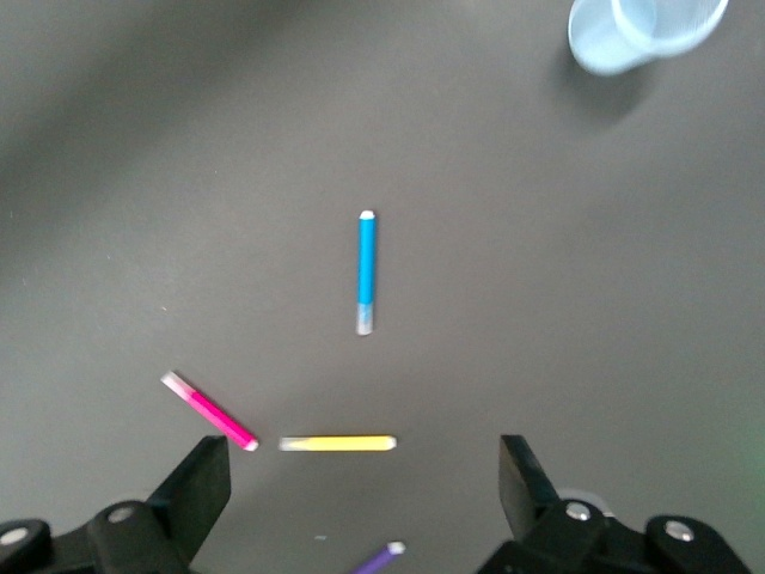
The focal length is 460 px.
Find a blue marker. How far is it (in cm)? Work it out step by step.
Position in the image: (367, 226)
Endpoints: (365, 334), (367, 211)
Span in the image = sqrt((367 - 365)**2 + (334 - 211)**2) = 123 px
Actual span ~ 13.6 cm
Distance from the camera = focal length * actual span / span in the image = 460 * 13.6 / 123 = 50.9 cm
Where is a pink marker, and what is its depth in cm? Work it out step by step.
Position in the image: (200, 403)
Endpoints: (166, 374), (255, 447)
Span in the image = sqrt((255 - 166)**2 + (447 - 374)**2) = 115 px
Actual span ~ 13.5 cm
Distance from the camera = focal length * actual span / span in the image = 460 * 13.5 / 115 = 54.0 cm
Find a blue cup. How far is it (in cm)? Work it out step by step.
Position in the image: (614, 35)
Endpoints: (569, 37), (705, 37)
Span in the image = 705 - 569 = 136 px
Actual span ~ 11.6 cm
Distance from the camera = focal length * actual span / span in the image = 460 * 11.6 / 136 = 39.2 cm
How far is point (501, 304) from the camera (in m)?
0.51
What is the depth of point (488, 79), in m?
0.45
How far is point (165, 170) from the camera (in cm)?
48.8
